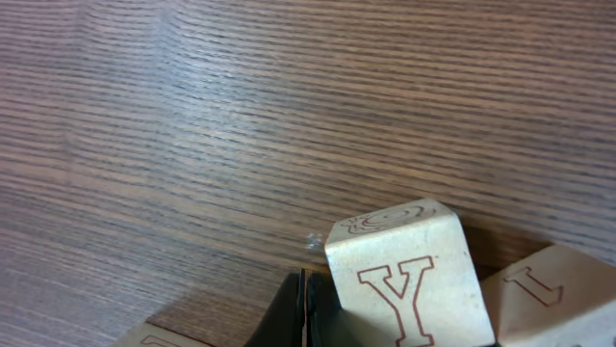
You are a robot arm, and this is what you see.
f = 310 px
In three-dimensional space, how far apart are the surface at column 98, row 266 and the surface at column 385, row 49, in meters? About 0.133 m apart.
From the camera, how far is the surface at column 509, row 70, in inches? It's about 3.6 in away.
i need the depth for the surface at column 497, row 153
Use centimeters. Somewhere near 9.2 cm.
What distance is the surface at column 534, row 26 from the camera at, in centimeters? Roughly 8.9 cm.
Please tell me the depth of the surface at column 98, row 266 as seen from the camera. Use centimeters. I'd estimate 12.2 cm.
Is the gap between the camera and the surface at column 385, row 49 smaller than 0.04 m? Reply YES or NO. NO
